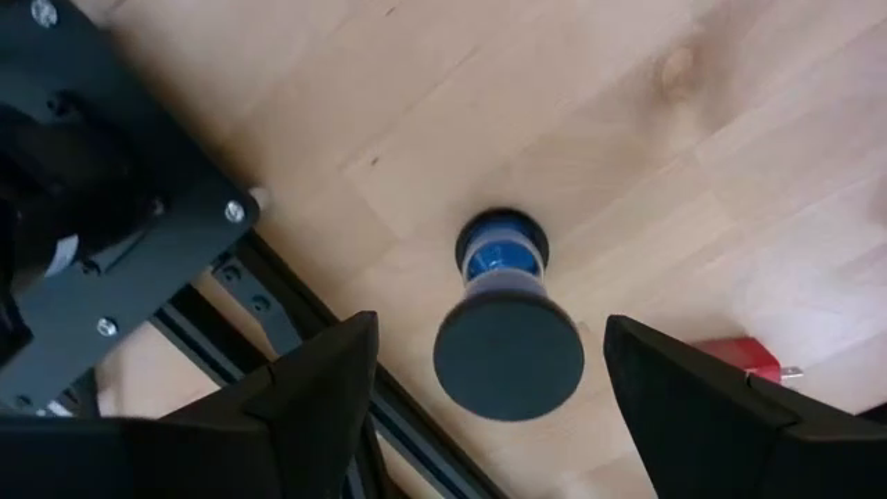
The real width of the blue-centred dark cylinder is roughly 3.5 cm.
